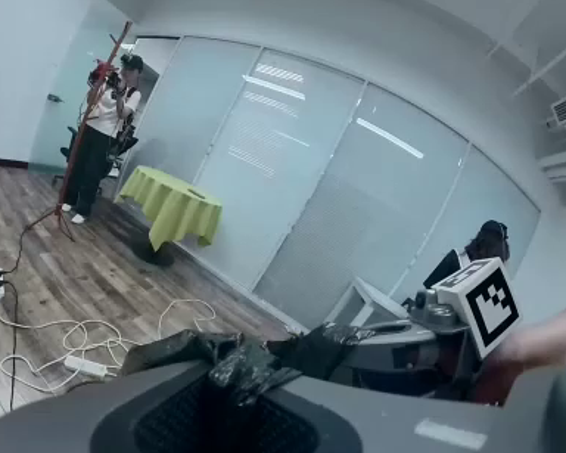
If I'm looking through this camera, how far away is the standing person @ (100,124)? Use feet. Reply in plain English.
It's 4.6 feet away.

the camera and the green-draped table @ (173,205) more than 2.4 feet apart? Yes or no?
Yes.

How far away does point (391,127) sit from the point where this was shot? Use feet. Reply in plain English.
It's about 6.5 feet away.

Give me the range from the camera to point (291,195). Use feet. Reply in plain English.
7.0 feet.

Estimate the camera's range to point (403,247). Use feet. Reply in plain English.
6.5 feet, roughly.

the depth at point (176,191)? Use feet. Reply in plain English.
4.7 feet from the camera.

What's the z-distance of point (64,132) from the camera? Use feet. Reply in plain English.
Around 6.3 feet.

Can you measure point (417,239) to point (64,132)? Use feet. Reply in plain English.
Roughly 13.8 feet.

